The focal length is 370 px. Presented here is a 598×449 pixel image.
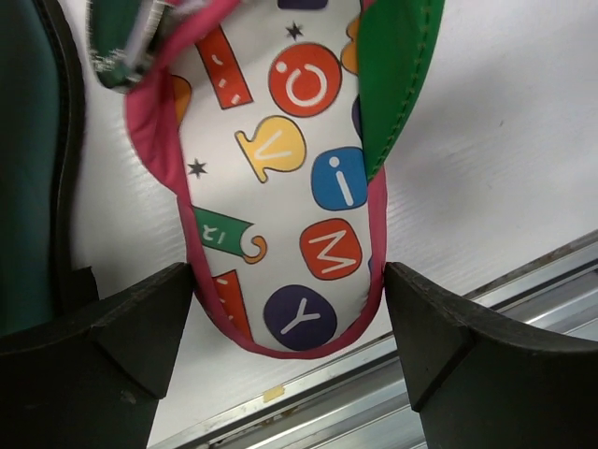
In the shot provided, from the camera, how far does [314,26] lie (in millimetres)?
121

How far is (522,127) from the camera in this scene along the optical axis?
0.608ft

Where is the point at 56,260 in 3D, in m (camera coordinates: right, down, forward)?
(-0.103, 0.013, 0.153)

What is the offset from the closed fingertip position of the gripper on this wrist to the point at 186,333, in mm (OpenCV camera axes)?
(-55, 38, 43)

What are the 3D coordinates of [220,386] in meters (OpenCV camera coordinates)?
(-0.044, 0.086, 0.200)

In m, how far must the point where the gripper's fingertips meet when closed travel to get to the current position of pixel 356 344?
0.082

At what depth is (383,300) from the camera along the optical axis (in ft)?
0.650

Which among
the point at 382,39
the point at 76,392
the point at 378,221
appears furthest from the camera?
the point at 378,221

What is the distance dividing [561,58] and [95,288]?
25.9 centimetres

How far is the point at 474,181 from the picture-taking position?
0.189 meters

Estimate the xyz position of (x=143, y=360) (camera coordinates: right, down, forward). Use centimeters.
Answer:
(-4.6, 3.8, 10.5)

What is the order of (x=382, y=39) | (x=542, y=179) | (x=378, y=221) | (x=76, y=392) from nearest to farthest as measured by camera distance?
(x=76, y=392) < (x=382, y=39) < (x=378, y=221) < (x=542, y=179)

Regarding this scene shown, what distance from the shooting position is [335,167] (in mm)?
131

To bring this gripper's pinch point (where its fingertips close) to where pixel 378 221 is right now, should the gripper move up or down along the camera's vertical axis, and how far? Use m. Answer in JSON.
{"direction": "up", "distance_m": 0.019}

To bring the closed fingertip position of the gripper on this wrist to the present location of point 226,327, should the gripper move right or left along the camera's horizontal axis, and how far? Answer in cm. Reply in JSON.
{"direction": "left", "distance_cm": 2.4}

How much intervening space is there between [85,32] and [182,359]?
0.163 m

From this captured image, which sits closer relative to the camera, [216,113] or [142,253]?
[216,113]

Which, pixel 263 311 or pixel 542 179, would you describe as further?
pixel 542 179

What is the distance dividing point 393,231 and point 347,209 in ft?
0.213

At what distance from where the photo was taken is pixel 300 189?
0.132 meters

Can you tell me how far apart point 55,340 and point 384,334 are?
0.168 meters

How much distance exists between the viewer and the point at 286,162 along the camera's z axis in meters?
0.129

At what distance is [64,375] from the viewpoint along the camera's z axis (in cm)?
7.1

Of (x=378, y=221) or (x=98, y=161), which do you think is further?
(x=98, y=161)

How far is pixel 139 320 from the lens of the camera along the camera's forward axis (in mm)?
103

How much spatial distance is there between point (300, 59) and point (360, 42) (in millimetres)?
21

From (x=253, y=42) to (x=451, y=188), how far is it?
0.403 ft
